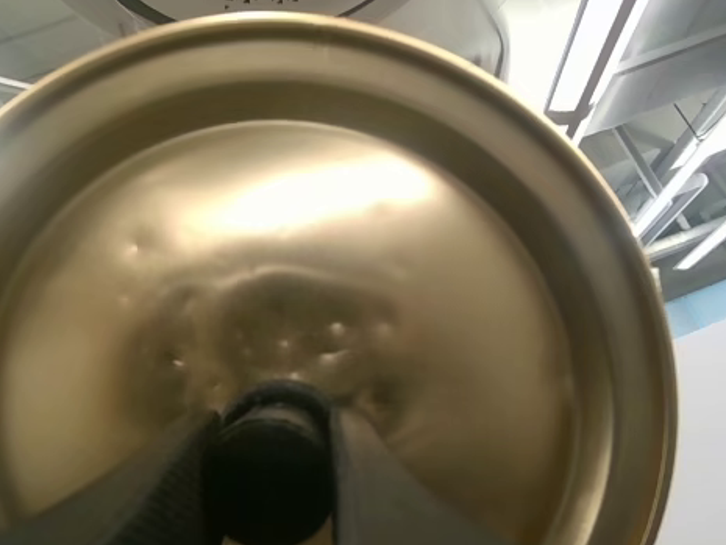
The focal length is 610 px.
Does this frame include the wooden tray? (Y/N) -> N
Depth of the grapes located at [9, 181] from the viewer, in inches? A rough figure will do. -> not in frame
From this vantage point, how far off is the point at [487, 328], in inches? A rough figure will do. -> approximately 6 inches
